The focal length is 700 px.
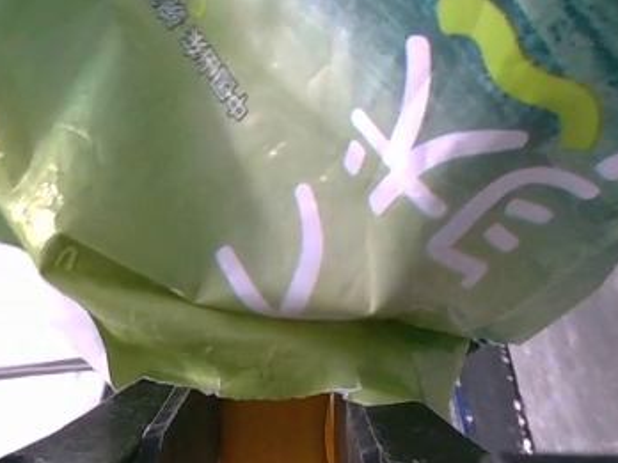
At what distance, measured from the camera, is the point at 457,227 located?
8.8 centimetres

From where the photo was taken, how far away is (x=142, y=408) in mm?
94

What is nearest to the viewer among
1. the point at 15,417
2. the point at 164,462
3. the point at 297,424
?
the point at 164,462

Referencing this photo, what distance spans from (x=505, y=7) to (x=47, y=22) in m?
0.054

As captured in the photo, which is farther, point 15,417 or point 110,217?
point 15,417

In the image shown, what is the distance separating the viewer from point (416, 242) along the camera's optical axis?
0.287 feet

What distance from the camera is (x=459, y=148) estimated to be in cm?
8.4

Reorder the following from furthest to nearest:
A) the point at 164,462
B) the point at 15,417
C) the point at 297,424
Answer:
the point at 15,417, the point at 297,424, the point at 164,462

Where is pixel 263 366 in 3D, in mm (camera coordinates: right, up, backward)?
(-6, -18, -92)

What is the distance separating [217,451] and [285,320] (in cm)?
3.9

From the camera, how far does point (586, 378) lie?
9.77 inches

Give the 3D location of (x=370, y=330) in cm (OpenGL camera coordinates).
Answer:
(0.8, -1.4, -9.6)

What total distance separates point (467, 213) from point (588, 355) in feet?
0.604

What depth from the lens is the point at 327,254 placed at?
88 mm

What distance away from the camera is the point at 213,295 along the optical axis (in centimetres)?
9.0

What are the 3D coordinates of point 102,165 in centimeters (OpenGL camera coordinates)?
(-2.5, 0.8, -8.5)

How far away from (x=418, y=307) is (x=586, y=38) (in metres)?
0.039

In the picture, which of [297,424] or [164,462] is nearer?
[164,462]

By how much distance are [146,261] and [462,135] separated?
4.2cm

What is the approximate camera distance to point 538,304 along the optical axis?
102mm

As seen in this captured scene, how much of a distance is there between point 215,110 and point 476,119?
0.031 m

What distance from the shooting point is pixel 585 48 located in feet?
0.264

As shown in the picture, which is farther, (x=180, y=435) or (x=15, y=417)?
(x=15, y=417)
